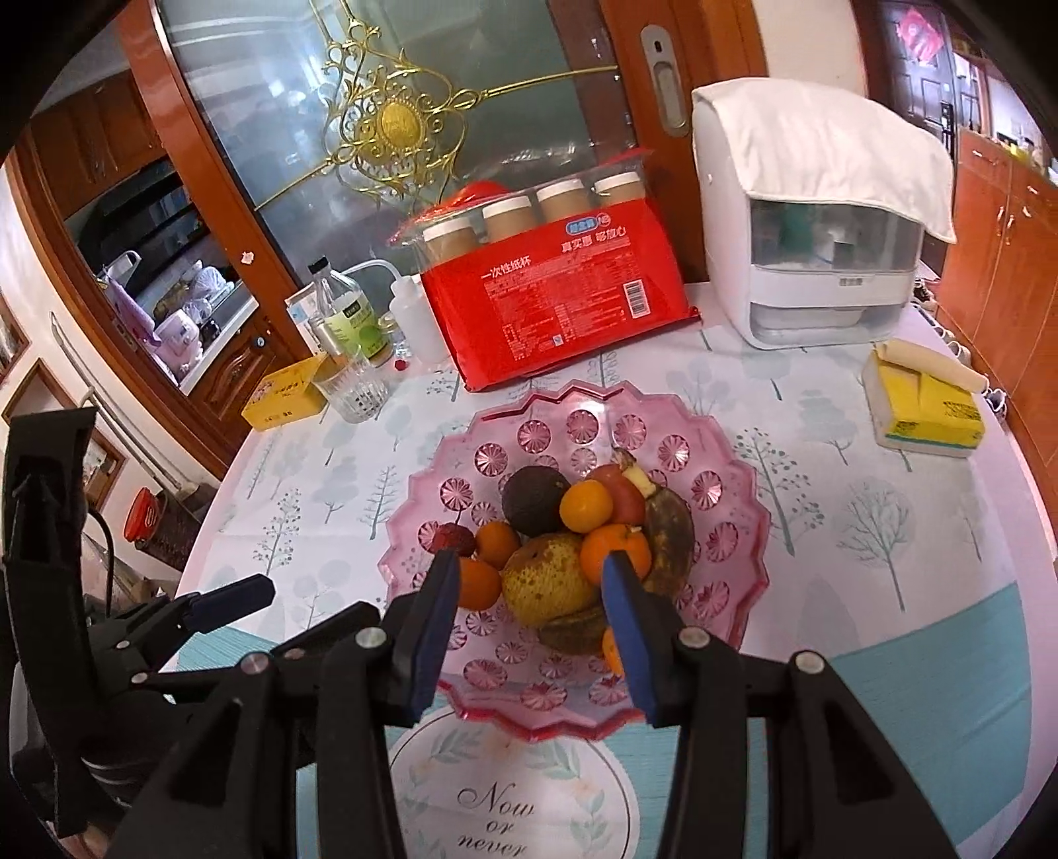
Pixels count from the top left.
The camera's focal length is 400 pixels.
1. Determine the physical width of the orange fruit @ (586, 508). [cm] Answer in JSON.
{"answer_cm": 3.5}
